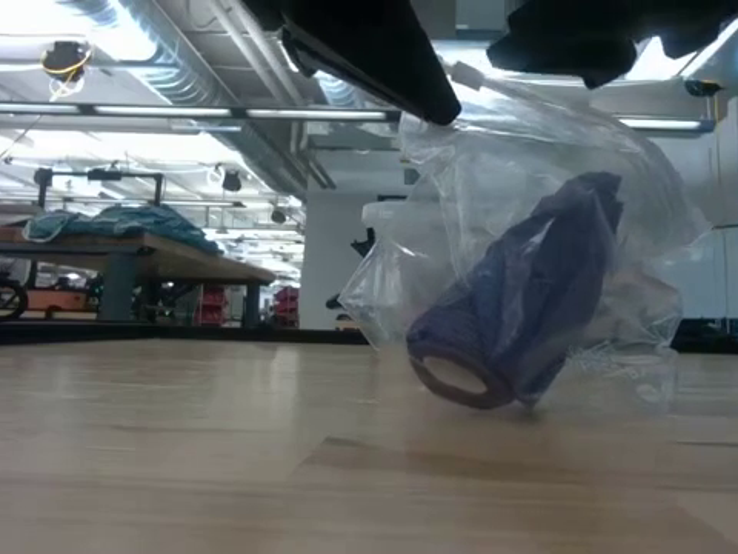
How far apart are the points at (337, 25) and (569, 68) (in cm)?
12.3
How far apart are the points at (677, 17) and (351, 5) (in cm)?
12.9
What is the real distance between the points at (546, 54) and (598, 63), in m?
0.03
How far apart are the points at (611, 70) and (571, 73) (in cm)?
2.0
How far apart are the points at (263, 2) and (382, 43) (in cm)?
6.2
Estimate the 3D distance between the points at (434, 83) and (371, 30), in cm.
3.4
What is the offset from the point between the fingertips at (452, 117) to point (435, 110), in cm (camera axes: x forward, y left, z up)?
-0.8, 0.8, 0.1
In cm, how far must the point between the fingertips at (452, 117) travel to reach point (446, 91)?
1.3
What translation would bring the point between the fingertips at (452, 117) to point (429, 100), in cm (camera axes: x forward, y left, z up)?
-1.0, 1.1, 0.4
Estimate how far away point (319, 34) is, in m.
0.20
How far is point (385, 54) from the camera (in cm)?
20.9
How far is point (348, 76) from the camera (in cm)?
22.7
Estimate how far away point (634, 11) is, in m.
0.20
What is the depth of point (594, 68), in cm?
25.9
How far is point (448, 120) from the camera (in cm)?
22.5
